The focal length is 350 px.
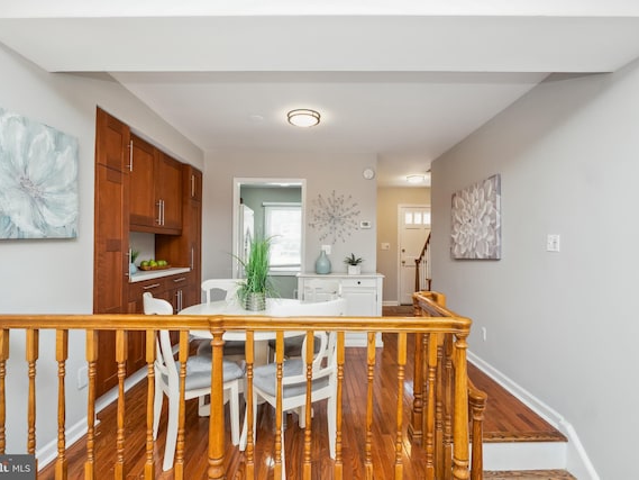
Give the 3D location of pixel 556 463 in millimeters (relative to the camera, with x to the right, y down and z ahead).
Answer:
(1462, 1380, 2155)

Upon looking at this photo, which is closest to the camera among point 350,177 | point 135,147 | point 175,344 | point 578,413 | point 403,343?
point 403,343

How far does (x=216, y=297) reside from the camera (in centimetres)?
435

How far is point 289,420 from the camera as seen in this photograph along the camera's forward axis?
93.8 inches

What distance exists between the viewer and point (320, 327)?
1453 millimetres

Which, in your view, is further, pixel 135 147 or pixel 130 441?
pixel 135 147

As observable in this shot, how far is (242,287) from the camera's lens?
8.12 ft

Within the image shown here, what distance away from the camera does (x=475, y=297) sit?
11.4ft

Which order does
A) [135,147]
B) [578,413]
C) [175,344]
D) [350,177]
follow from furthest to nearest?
[350,177] > [175,344] > [135,147] > [578,413]

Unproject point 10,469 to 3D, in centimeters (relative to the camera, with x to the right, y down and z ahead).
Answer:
(-136, 101, 152)

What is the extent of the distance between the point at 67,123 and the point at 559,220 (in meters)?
3.14

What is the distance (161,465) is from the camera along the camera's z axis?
1910 mm

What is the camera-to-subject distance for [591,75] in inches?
80.8

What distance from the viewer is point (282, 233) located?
258 inches

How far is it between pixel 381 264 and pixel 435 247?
2.33 metres

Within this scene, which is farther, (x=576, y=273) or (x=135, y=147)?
(x=135, y=147)

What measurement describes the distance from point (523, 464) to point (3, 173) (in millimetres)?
3247

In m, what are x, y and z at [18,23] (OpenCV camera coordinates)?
(-1.30, -0.93, 1.48)

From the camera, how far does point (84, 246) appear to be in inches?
85.8

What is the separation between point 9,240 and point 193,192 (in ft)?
8.33

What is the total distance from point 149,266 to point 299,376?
2.22 metres

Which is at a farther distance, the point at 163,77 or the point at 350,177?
the point at 350,177

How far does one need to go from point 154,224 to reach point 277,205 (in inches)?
132
